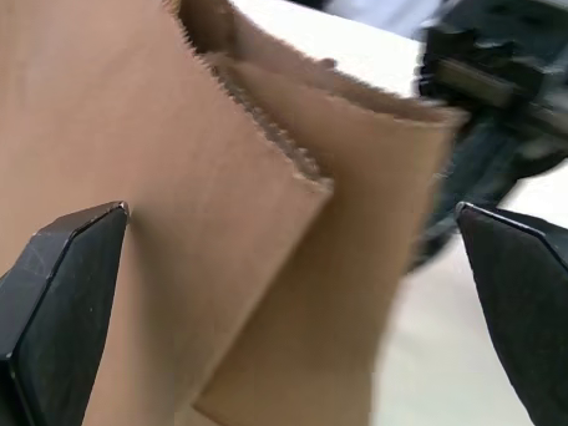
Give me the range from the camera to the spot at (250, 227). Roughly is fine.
8 centimetres
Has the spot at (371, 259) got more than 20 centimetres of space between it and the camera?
No
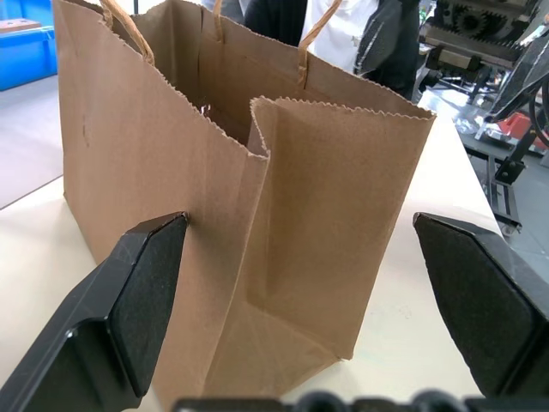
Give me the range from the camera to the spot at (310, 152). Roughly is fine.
12 centimetres
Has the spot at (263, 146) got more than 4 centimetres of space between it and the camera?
Yes
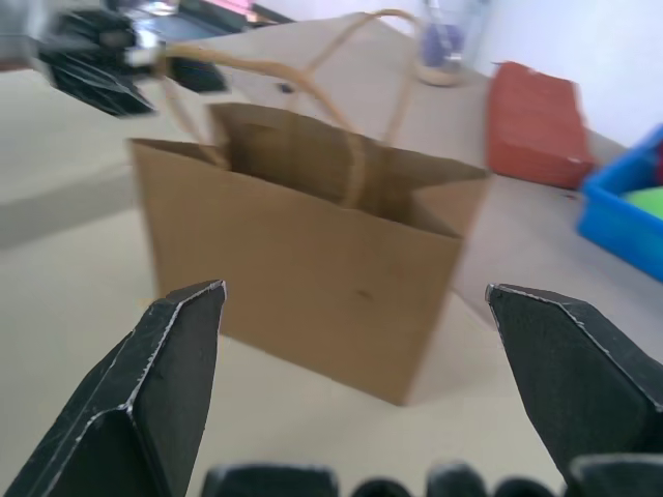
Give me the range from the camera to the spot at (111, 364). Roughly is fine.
6 centimetres
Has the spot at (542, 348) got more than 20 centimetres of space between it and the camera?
No
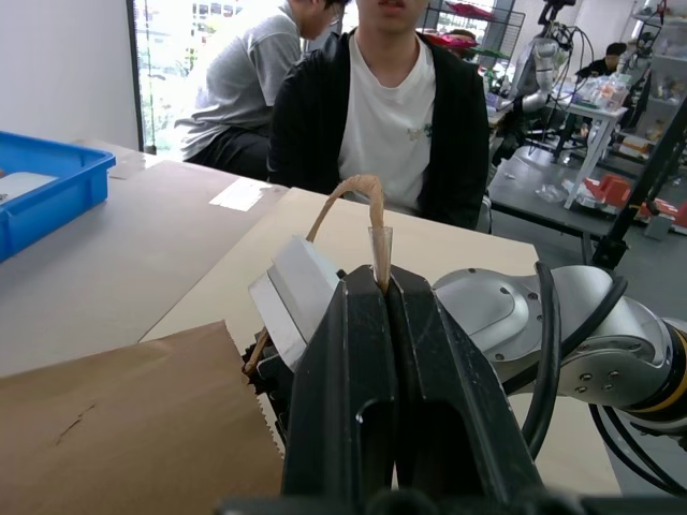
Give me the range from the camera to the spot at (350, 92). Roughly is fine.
88 centimetres
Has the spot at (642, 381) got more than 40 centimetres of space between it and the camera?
No
